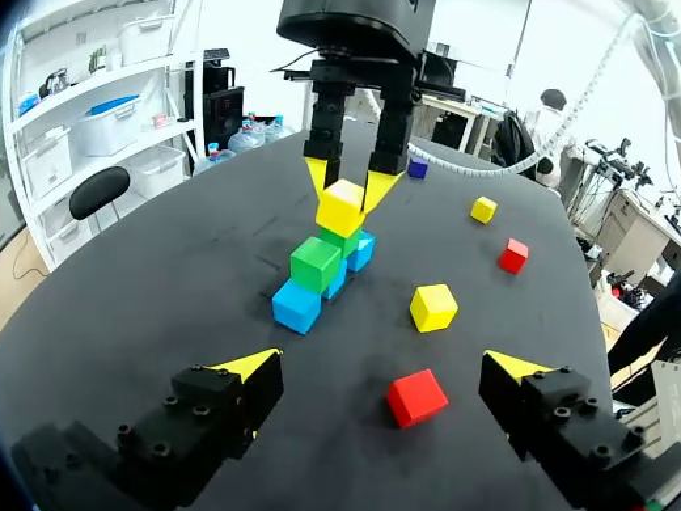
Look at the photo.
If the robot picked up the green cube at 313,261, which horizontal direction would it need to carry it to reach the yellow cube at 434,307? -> right
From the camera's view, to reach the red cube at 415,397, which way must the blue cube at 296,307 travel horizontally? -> right
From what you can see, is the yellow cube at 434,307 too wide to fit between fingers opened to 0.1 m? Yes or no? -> no
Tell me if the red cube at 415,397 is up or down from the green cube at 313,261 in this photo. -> down
